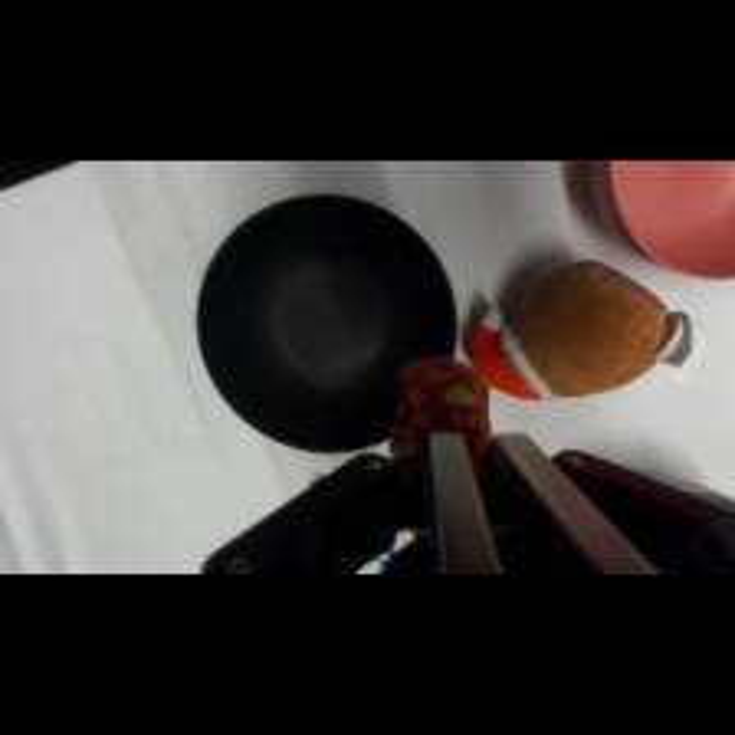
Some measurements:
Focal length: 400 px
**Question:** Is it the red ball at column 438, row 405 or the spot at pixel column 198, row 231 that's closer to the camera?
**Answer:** the red ball at column 438, row 405

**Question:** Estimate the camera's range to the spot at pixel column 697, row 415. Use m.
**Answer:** 0.346 meters

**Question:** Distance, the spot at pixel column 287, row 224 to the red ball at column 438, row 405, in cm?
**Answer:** 19.3 centimeters

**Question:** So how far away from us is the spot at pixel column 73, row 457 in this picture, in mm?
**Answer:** 345 millimeters

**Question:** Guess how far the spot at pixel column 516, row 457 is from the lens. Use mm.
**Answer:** 102 millimeters

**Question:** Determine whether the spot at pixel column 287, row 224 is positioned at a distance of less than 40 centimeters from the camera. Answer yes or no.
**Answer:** yes

